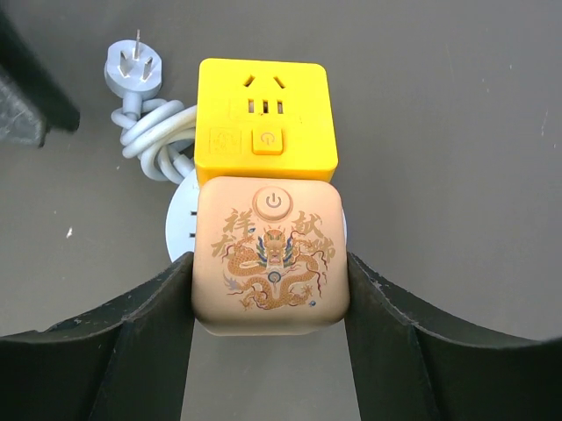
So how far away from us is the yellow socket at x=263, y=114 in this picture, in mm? approx. 144mm
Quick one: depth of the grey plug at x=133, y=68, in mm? approx. 224mm
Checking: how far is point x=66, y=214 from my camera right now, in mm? approx. 224mm
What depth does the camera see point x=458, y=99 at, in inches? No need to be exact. approx. 10in
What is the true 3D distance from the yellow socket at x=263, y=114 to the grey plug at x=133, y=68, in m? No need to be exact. approx. 0.13m
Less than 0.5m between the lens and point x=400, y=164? yep
